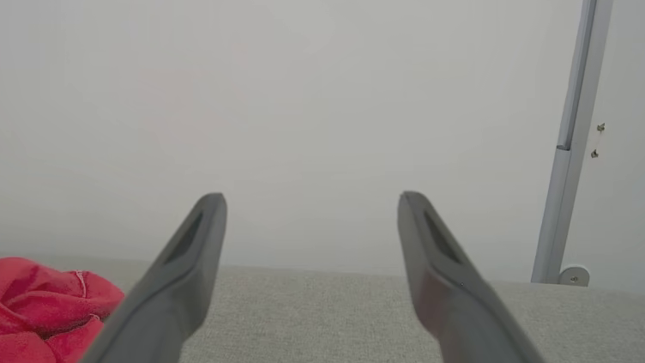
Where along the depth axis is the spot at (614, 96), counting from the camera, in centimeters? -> Somewhere near 59 centimeters.
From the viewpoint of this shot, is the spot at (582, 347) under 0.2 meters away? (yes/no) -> no
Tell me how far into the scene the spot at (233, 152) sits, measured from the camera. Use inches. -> Estimated at 23 inches.
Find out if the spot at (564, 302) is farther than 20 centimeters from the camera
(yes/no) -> yes
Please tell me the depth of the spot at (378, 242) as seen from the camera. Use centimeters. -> It's 62 centimeters away.
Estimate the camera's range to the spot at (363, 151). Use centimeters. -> I'd estimate 58 centimeters.
